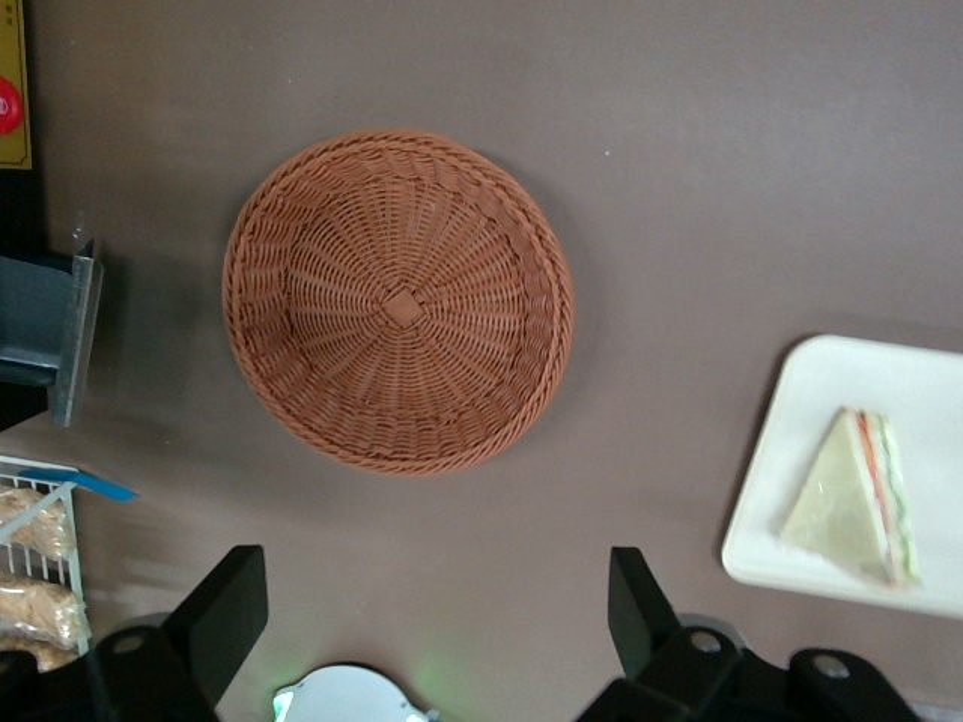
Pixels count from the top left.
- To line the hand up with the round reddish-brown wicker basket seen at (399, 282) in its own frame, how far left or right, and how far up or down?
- Left by 0.061 meters, up by 0.069 meters.
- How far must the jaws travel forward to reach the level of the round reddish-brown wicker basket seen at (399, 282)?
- 0.367 meters.
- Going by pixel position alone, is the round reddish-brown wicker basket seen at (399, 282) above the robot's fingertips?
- Yes.
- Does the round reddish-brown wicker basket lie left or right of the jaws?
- Left.
